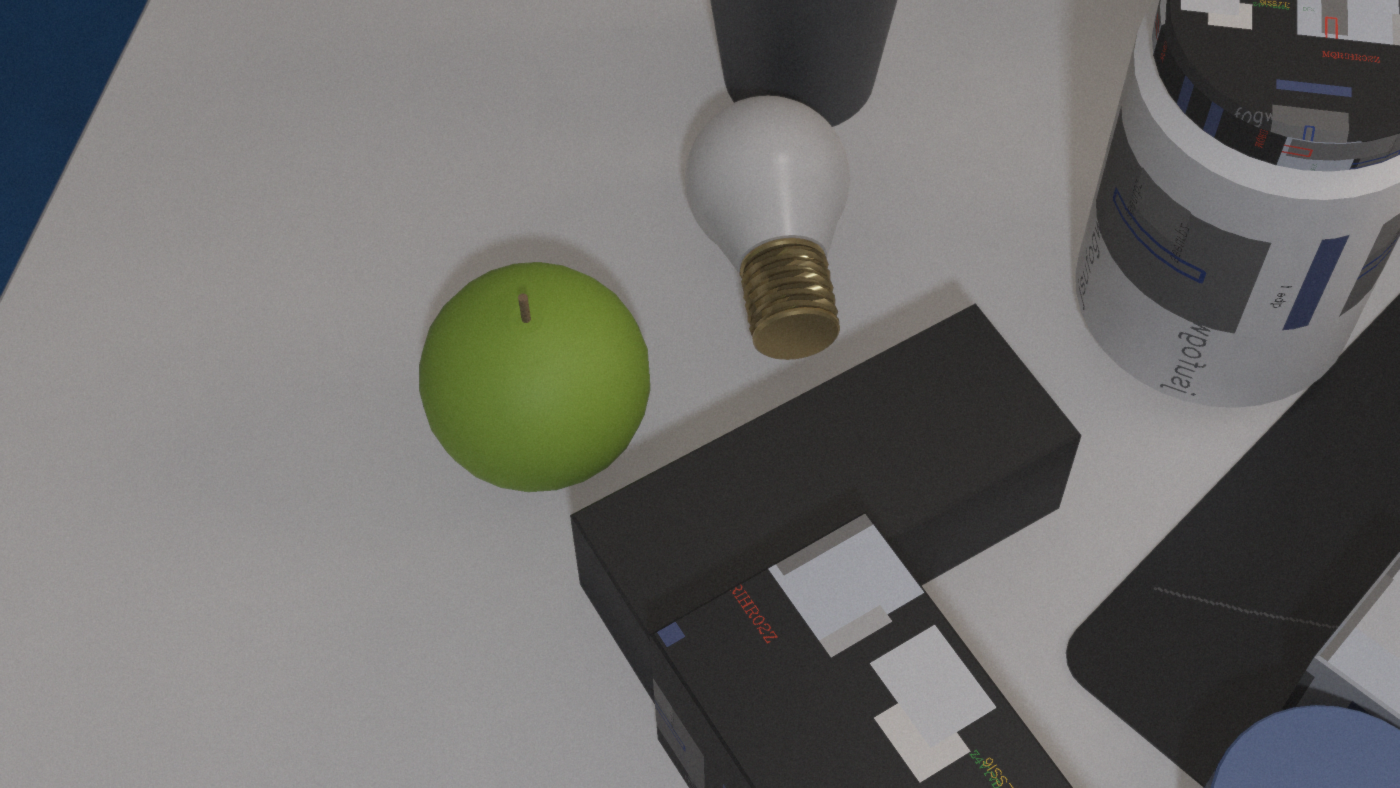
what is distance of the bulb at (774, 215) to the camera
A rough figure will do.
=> 564mm
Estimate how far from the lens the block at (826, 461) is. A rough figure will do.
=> 519mm
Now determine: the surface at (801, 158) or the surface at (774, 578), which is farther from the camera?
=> the surface at (801, 158)
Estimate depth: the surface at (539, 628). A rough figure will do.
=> 542mm
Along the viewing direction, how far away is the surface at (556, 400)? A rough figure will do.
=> 519mm
